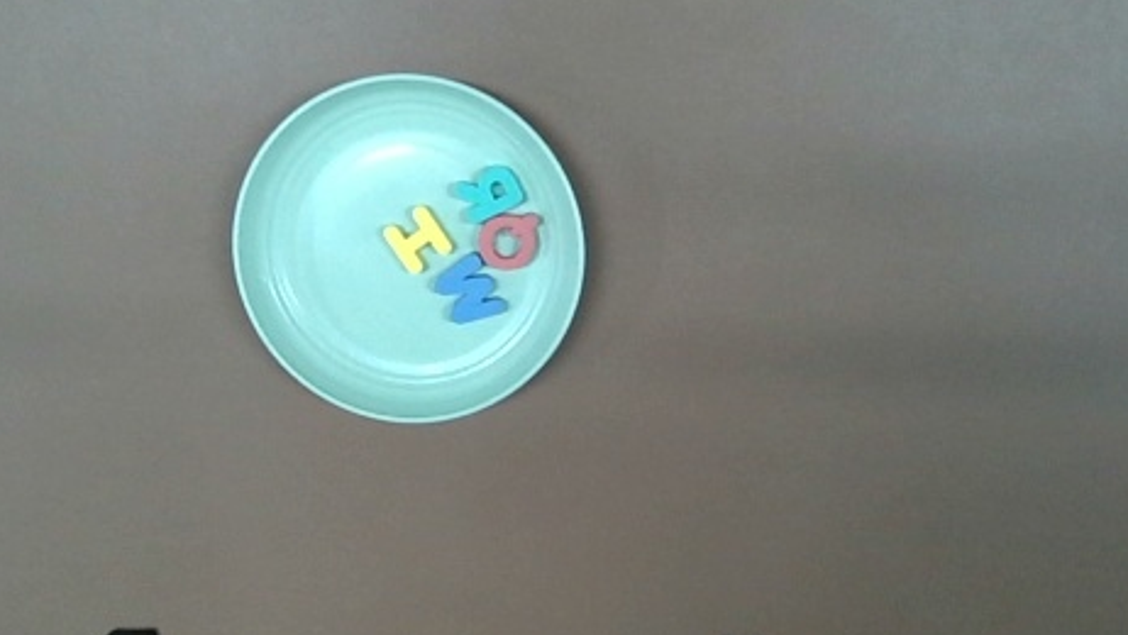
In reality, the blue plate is 19.8 cm wide.
